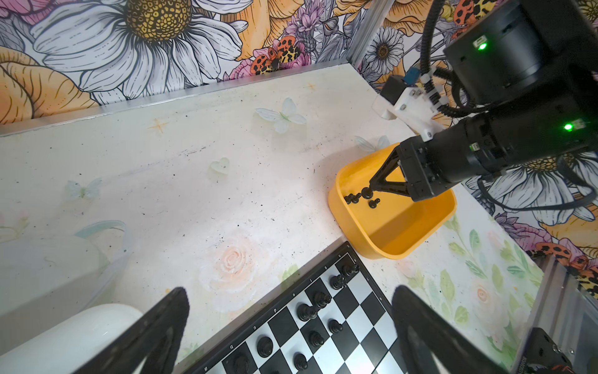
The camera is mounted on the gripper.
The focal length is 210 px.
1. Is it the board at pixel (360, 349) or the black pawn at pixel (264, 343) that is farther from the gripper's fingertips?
the board
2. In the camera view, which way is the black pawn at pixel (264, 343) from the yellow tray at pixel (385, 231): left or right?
left
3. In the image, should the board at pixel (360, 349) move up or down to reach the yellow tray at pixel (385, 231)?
up
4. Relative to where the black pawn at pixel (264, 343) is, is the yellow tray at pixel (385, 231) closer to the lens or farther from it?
farther
